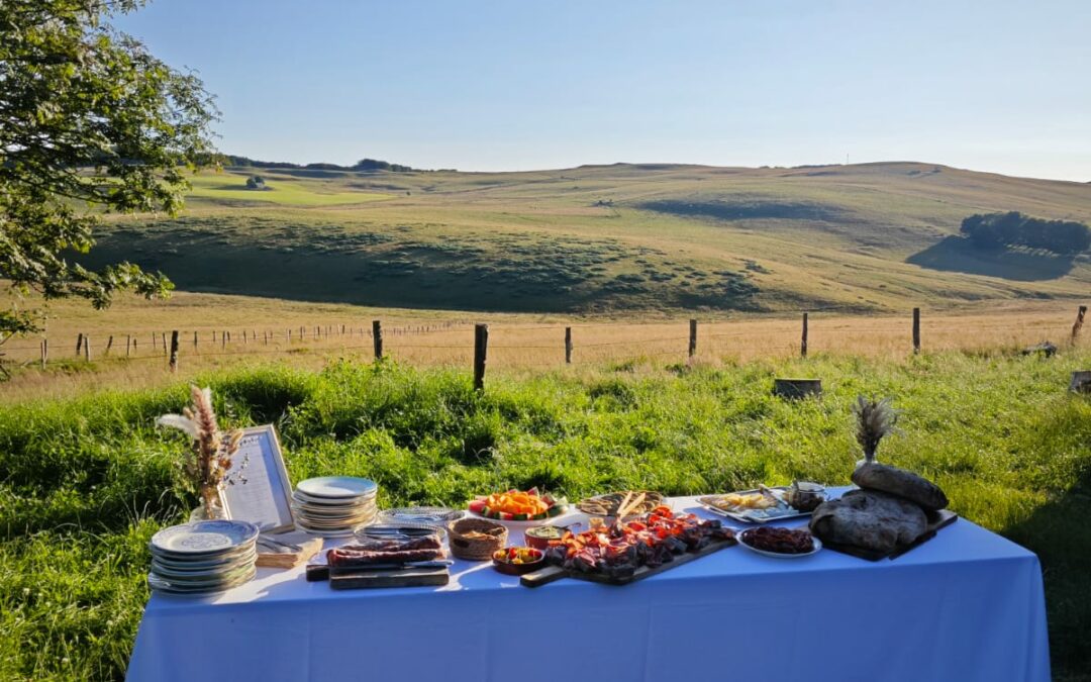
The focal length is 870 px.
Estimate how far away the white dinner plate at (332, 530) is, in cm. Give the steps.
Endpoints: (294, 523), (368, 523)
Physical size ≈ 34.1 cm
Size in the image = 368 - 294 = 74 px
Distance = focal length * physical size / size in the image = 870 * 34.1 / 74 = 400.9 cm
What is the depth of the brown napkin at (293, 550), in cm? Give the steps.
Endpoints: (257, 547), (322, 547)
Physical size ≈ 27.6 cm
Size in the image = 322 - 257 = 65 px
Distance = focal length * physical size / size in the image = 870 * 27.6 / 65 = 369.4 cm
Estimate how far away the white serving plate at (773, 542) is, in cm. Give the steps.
Endpoints: (736, 539), (821, 546)
Physical size ≈ 37.6 cm
Size in the image = sqrt((821 - 736)^2 + (546 - 539)^2) = 85 px
Distance = focal length * physical size / size in the image = 870 * 37.6 / 85 = 384.8 cm
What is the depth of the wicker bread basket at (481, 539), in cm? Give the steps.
Endpoints: (447, 538), (507, 538)
Physical size ≈ 25.3 cm
Size in the image = 507 - 447 = 60 px
Distance = focal length * physical size / size in the image = 870 * 25.3 / 60 = 366.9 cm
